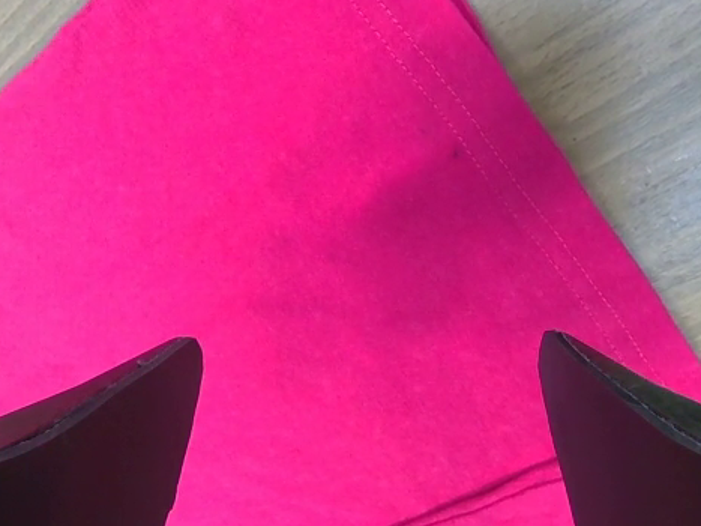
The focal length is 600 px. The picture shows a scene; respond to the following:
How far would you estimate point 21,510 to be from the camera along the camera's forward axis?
80 mm

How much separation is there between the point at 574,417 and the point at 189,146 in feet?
0.502

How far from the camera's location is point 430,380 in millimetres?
216

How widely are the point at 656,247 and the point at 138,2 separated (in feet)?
0.592

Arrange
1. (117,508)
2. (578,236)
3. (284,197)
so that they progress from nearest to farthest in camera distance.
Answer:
(117,508)
(578,236)
(284,197)

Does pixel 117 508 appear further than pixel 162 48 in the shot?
No

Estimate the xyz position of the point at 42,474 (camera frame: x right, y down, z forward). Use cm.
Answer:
(-4.3, 2.9, 8.4)

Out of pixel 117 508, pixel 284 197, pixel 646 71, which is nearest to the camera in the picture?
pixel 117 508

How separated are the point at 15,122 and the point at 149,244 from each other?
2.56 inches

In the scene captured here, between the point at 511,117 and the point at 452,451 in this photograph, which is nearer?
the point at 511,117

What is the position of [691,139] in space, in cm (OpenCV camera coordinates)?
(9.7, -3.5, 16.2)

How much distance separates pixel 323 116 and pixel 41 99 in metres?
0.106

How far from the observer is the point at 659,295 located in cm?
18.1

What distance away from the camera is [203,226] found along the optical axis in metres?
0.219

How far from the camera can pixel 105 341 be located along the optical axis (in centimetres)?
25.4

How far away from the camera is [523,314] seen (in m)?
0.196

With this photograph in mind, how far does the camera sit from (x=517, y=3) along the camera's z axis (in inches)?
6.42

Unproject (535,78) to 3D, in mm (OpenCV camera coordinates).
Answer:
(53, -53, 168)

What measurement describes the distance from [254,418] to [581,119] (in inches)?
6.66

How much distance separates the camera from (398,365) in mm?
218

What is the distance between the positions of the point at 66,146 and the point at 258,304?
90 millimetres

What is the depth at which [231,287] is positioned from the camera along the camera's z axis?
225mm
